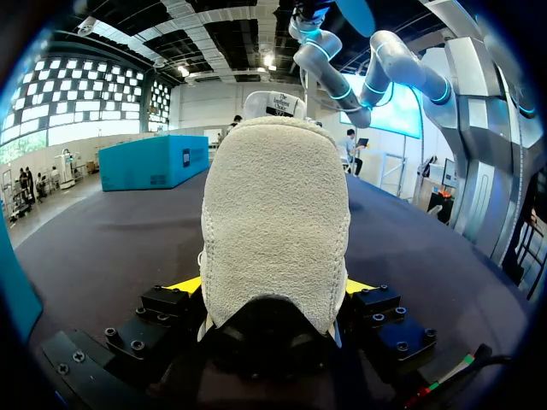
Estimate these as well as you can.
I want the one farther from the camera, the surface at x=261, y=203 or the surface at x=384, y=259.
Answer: the surface at x=384, y=259
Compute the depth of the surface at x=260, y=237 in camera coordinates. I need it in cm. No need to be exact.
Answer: 6 cm
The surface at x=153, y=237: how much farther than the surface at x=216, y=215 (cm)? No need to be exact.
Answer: 14 cm
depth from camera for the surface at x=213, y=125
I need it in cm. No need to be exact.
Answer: 560 cm
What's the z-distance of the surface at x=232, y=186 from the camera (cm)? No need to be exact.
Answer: 6 cm
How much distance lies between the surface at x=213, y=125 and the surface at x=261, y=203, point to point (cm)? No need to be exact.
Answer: 658 cm
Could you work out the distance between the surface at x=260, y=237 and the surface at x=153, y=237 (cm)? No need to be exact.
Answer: 21 cm
